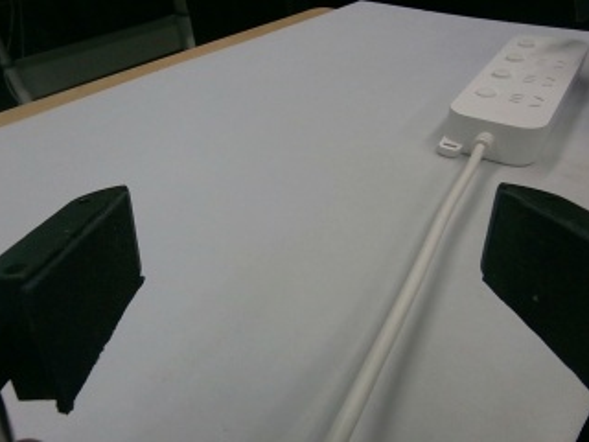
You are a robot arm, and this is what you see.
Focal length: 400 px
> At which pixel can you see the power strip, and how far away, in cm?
(x=518, y=87), 32.9 centimeters
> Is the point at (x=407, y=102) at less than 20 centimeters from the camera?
no
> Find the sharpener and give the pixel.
I'd need a view that shows the sharpener, and this one doesn't.
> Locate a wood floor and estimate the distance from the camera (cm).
I can't find the wood floor in this picture.
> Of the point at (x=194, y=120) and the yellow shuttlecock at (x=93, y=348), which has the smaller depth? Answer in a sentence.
I'd need a view that shows the yellow shuttlecock, and this one doesn't.
